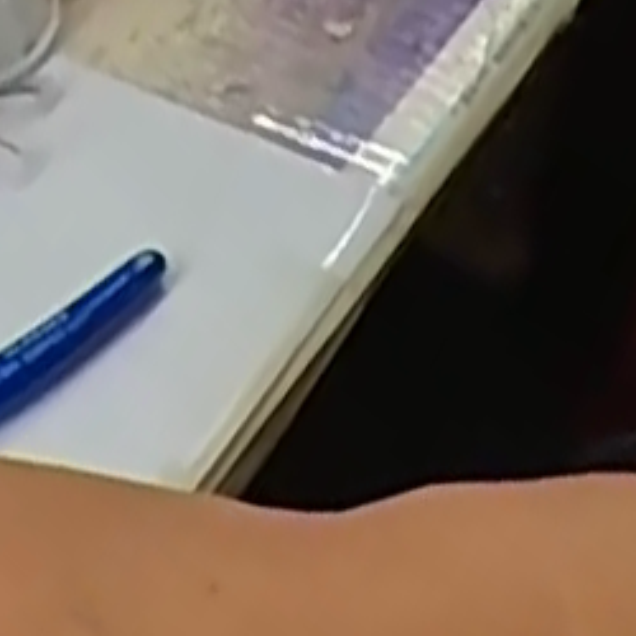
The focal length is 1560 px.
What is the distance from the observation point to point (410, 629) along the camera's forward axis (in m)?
0.191

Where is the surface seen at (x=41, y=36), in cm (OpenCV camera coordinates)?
(-8.1, -8.3, 45.8)

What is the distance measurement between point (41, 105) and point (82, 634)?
0.953ft

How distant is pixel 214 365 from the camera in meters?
0.392

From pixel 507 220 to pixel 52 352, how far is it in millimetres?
828

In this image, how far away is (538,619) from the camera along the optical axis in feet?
0.655

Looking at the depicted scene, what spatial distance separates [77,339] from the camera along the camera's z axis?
1.264ft

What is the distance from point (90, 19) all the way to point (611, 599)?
312 mm

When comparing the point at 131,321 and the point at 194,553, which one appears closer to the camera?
the point at 194,553

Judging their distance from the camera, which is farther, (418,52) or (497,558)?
(418,52)

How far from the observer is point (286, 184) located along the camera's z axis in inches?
16.70

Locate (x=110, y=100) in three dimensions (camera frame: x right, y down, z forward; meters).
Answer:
(-0.059, -0.062, 0.444)

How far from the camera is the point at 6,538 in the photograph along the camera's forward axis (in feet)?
0.602

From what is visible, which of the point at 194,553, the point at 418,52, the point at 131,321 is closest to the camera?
the point at 194,553

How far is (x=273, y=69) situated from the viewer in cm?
44.9

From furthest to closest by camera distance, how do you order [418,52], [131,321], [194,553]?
[418,52] > [131,321] > [194,553]

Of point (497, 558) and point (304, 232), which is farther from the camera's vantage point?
point (304, 232)

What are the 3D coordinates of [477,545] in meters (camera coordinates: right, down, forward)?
(0.022, 0.031, 0.213)

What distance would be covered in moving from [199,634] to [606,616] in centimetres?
5.4

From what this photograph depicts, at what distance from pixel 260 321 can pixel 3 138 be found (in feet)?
0.319

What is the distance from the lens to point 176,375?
0.389 meters

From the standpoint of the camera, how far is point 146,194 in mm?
422

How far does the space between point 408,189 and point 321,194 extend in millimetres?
24
